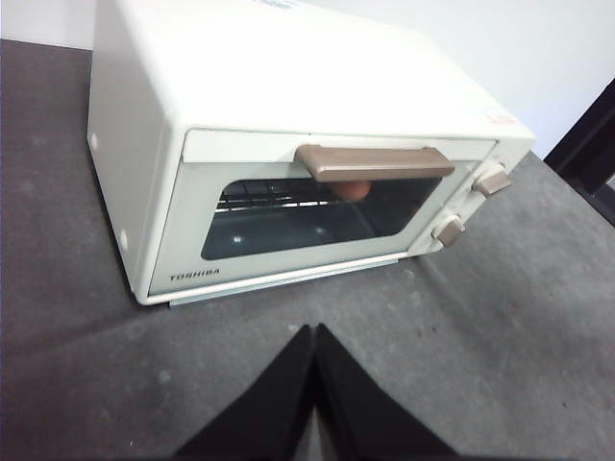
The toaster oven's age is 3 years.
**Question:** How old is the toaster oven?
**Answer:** 3 years

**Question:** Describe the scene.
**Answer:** A white Toshiba toaster oven sits on a dark grey surface, with its door closed. It has a brown handle across the top of its door and two knobs on the right, and a reddish-brown rounded thing shows through the glass. A dark, blurry shape pokes in at the bottom of the view, and a pale wall is behind.

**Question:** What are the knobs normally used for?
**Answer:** Setting the oven's controls, such as time or heat

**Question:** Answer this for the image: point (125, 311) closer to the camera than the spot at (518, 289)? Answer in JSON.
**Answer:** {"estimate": true}

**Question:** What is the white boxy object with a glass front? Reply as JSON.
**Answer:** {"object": "toaster oven"}

